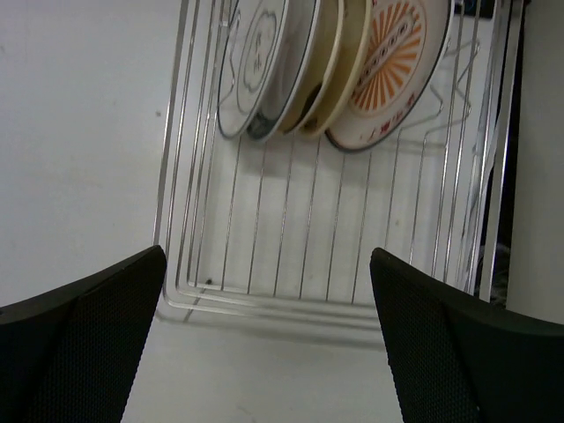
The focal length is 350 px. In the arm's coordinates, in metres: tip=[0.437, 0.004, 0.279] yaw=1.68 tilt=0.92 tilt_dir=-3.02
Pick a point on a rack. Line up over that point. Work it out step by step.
Rack: pixel (269, 228)
Going straight down, the gripper lands at: (278, 237)
Offset right in the picture: about -0.011 m
Offset up in the picture: about 0.011 m
Picture right, in the arm's axes = (cos(yaw), sin(yaw)) = (cos(1.68), sin(1.68)) = (-0.109, 0.994)
Picture up, in the arm's axes = (-sin(yaw), cos(yaw)) = (-0.994, -0.109)
Move = offset right * picture right + offset up * picture up = -0.011 * (-0.109, 0.994) + 0.011 * (-0.994, -0.109) = (-0.010, -0.012) m
New position = tip + move = (0.437, 0.004) + (-0.010, -0.012) = (0.427, -0.008) m
Distance to move = sqrt((-0.010)^2 + (-0.012)^2) = 0.016 m
Lined up to begin with (within 0.02 m)? 0.016 < 0.02, so yes
